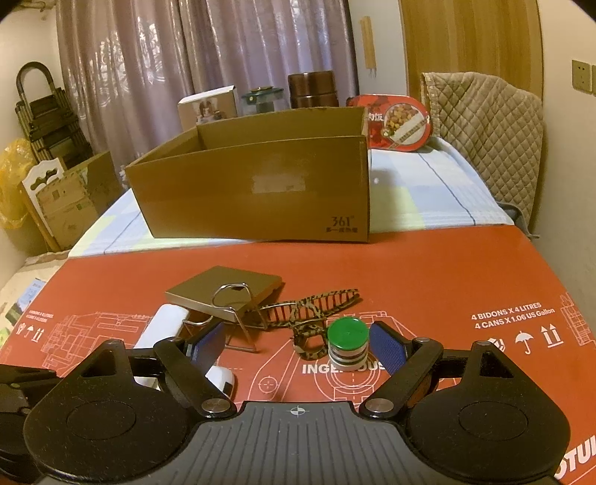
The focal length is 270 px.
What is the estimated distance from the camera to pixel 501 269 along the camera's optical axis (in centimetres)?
25.4

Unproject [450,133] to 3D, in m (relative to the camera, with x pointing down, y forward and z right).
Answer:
(-0.319, 0.582, 0.391)

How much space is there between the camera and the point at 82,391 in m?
0.050

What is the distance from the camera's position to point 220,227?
36.2 cm

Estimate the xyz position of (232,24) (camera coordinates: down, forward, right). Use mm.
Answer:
(-1242, 1067, -342)

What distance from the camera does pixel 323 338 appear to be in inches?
8.90

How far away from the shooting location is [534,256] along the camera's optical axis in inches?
10.12

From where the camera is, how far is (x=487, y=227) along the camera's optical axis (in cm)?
31.7

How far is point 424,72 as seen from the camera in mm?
544

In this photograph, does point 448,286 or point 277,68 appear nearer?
point 448,286

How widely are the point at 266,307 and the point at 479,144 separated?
702 millimetres

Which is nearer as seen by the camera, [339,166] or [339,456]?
[339,456]

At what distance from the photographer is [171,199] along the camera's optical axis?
348 mm

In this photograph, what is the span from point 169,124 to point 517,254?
173.9cm

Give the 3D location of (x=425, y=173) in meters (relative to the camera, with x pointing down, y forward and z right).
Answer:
(-0.157, 0.461, 0.237)

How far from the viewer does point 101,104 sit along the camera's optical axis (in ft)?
4.180

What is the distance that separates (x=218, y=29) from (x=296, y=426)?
64.44 inches

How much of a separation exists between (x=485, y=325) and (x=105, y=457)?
0.269 m

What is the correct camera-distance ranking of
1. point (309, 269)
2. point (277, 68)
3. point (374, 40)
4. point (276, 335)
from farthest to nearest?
1. point (277, 68)
2. point (374, 40)
3. point (309, 269)
4. point (276, 335)

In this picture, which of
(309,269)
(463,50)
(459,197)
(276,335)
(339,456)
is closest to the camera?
(339,456)

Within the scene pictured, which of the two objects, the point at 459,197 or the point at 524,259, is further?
the point at 459,197

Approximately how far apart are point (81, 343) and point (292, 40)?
1.493 m

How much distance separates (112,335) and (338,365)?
247mm
